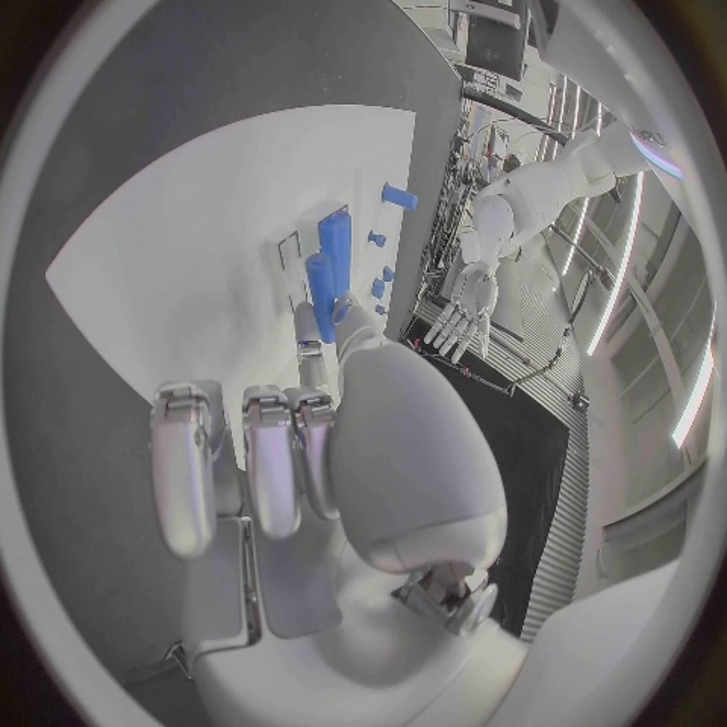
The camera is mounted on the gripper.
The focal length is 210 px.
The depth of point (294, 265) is 14.3 cm.
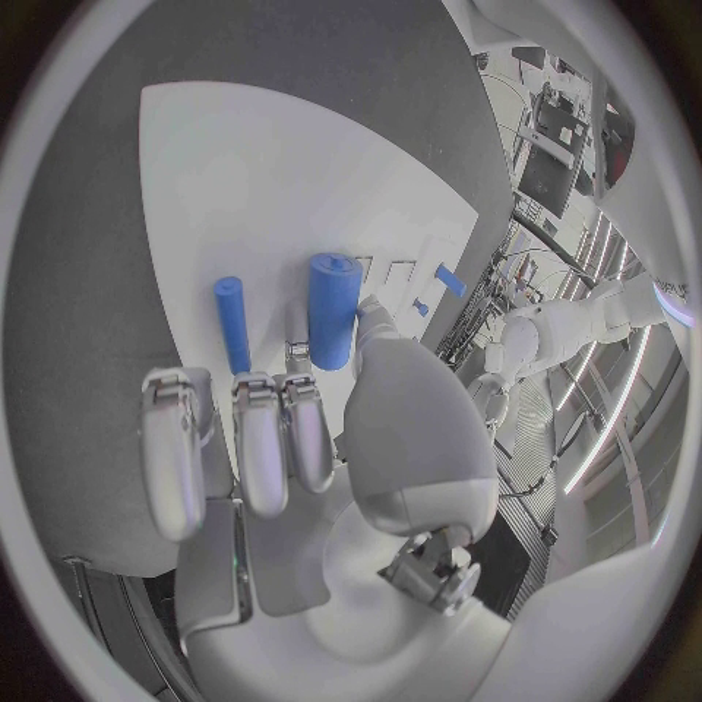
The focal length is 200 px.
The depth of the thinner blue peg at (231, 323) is 9.0 cm.
